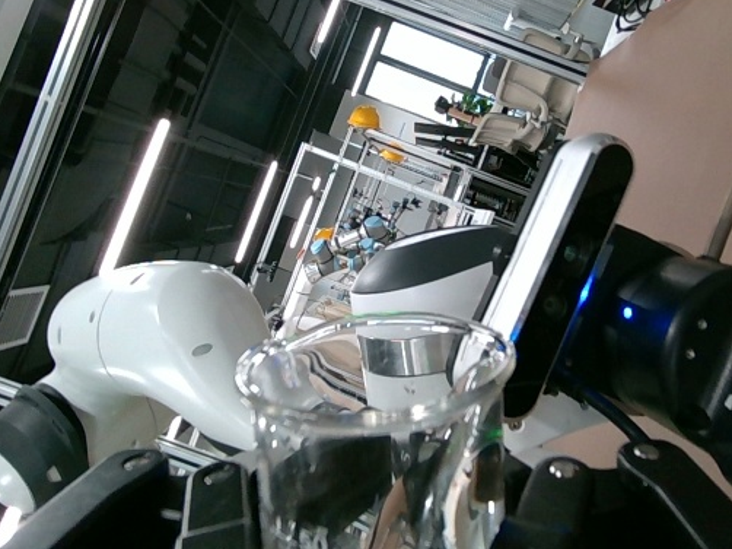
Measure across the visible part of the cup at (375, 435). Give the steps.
True size ≈ 4.5 cm
Endpoints: (255, 435), (502, 435)
Size in pixels = 502 - 255 = 247 px
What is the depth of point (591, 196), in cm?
17.3
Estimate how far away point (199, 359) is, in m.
0.444
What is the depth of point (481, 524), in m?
0.092
